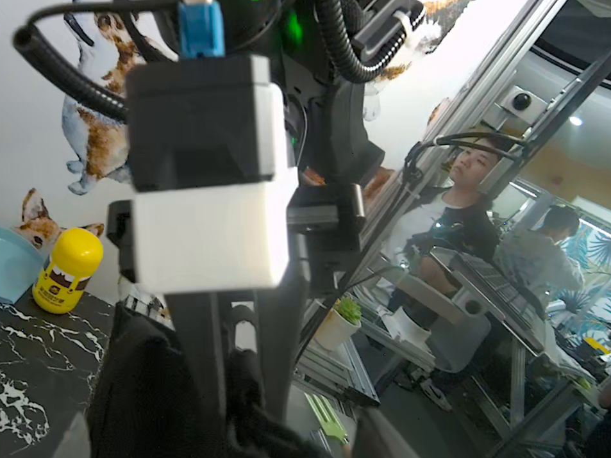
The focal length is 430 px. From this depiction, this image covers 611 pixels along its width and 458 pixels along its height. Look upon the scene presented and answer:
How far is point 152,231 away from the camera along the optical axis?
0.254ft

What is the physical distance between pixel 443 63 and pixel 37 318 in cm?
73.4

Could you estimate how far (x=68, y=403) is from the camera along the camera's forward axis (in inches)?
20.88

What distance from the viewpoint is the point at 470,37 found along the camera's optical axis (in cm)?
71.6

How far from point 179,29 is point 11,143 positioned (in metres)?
0.717

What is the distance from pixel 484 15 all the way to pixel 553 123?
0.718ft

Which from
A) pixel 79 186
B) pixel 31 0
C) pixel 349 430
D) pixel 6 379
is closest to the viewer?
pixel 6 379

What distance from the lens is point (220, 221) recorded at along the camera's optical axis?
3.07 inches

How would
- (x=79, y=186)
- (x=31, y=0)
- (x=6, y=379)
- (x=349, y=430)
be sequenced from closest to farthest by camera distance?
(x=6, y=379)
(x=31, y=0)
(x=79, y=186)
(x=349, y=430)

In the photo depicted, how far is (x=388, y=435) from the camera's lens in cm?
8.9

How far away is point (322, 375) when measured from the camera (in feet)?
3.298

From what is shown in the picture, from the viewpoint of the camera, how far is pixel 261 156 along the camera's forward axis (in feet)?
0.258

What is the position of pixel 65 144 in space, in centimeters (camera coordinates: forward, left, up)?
(65.5, 40.5, 13.3)

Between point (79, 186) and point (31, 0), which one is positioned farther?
point (79, 186)

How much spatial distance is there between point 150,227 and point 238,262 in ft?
0.058

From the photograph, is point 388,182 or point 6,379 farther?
point 388,182

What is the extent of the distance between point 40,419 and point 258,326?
0.489 meters

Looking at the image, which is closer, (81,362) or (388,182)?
(81,362)

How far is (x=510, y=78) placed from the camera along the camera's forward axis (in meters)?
0.732

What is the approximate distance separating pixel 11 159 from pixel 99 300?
0.894 feet

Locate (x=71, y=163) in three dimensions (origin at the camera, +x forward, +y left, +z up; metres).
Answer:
(0.670, 0.402, 0.104)

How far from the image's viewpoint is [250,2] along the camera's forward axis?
145 mm

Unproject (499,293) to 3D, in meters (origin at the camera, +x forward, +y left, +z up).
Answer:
(0.683, -0.263, -0.081)
